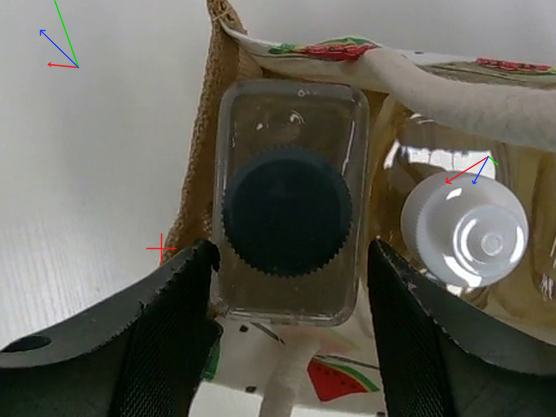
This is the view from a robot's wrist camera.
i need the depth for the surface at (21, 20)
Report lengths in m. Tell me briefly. 0.299 m.
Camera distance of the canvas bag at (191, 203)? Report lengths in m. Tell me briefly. About 0.183 m.
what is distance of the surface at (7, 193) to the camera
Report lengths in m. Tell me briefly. 0.312 m, roughly.
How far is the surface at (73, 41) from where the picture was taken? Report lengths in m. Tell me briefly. Maybe 0.299 m.
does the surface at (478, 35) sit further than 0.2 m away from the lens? yes
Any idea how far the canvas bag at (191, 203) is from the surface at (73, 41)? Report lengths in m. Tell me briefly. approx 0.179 m
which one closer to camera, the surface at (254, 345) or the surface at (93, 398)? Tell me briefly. Closer: the surface at (93, 398)
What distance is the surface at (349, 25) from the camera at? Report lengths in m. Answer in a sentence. Its depth is about 0.290 m.
